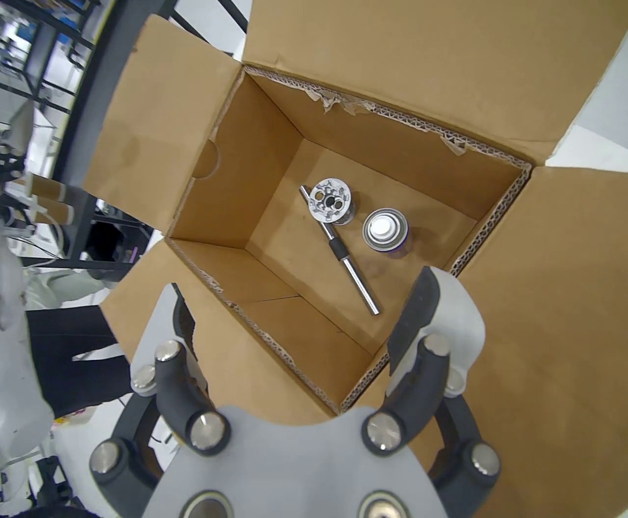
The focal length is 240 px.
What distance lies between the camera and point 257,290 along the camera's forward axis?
1.014 ft

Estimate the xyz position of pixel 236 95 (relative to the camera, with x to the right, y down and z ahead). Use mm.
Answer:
(-85, -191, 268)

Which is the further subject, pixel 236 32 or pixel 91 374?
pixel 236 32

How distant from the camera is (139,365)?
0.079 meters

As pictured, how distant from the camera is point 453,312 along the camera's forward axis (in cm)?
7.9

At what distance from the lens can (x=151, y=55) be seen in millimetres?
243

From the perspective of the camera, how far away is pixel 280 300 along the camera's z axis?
31.8 cm

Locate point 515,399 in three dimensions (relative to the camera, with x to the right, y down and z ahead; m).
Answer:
(0.126, 0.085, 0.137)

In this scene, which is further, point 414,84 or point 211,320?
point 211,320

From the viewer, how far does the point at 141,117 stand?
0.861ft

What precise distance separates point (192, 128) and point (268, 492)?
12.93 inches

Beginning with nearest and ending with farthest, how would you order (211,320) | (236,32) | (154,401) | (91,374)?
(154,401) < (211,320) < (91,374) < (236,32)

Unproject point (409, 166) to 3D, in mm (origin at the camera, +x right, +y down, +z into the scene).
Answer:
(108, -100, 250)

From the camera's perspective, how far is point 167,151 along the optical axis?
0.277 metres

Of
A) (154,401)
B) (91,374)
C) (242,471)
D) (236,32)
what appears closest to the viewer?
(242,471)

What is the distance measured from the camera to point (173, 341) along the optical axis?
0.266 ft

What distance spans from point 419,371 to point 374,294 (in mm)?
264

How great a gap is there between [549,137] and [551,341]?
4.76 inches

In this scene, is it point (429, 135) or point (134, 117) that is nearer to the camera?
point (429, 135)

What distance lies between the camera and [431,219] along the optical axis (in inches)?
11.73

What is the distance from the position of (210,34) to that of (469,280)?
1.909 metres

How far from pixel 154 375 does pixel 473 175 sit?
0.240m

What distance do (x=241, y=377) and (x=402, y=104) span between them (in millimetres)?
263
